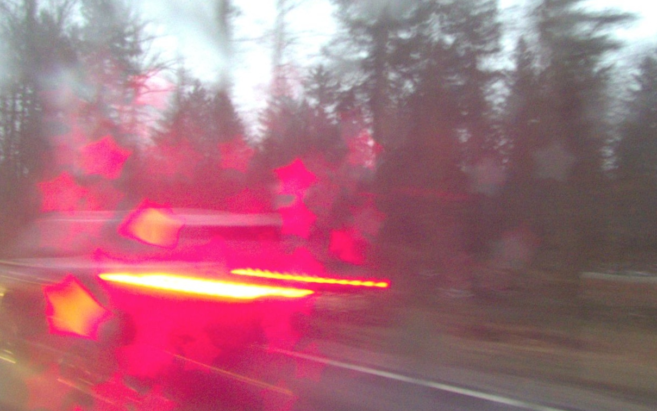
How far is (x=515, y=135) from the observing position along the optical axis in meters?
15.6

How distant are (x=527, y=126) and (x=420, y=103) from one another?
4582 mm

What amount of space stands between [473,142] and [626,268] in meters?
11.3

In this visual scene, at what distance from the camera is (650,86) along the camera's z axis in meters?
12.7

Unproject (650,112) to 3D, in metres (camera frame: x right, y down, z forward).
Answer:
(7.47, -2.10, 12.64)

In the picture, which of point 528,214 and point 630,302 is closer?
point 630,302

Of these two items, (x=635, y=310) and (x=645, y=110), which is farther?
(x=645, y=110)

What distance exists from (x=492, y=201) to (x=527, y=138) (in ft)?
7.14

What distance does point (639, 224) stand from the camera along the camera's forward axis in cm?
1250

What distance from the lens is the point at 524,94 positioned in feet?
54.4

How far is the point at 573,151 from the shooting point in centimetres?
1250

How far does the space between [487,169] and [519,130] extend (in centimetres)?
159

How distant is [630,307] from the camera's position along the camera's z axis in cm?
483

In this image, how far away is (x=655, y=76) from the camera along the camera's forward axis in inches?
501

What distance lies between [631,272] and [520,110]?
12.6 metres

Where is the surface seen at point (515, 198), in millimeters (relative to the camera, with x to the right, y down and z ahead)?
(5652, -197, 16359)

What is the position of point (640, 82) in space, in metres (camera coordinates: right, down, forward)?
(7.34, -2.81, 12.79)

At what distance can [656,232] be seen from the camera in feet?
41.3

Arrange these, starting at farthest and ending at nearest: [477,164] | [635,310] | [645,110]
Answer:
1. [477,164]
2. [645,110]
3. [635,310]

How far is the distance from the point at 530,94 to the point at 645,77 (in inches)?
147

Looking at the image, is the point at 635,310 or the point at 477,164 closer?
the point at 635,310

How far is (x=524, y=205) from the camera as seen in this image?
16.4 meters

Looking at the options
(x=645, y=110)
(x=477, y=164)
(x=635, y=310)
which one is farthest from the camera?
(x=477, y=164)
